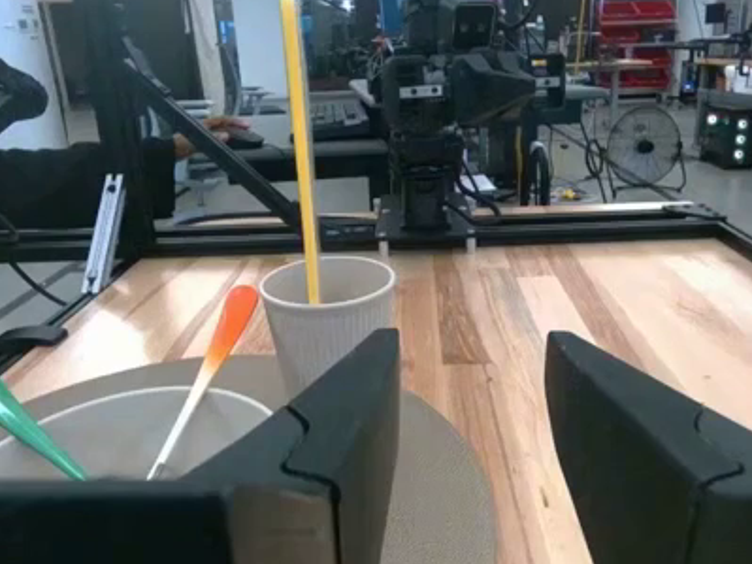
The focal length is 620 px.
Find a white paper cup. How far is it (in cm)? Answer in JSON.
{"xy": [321, 331], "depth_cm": 34.3}
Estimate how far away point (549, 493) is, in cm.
34.6
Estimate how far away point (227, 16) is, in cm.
440.6
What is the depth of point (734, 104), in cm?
450.8
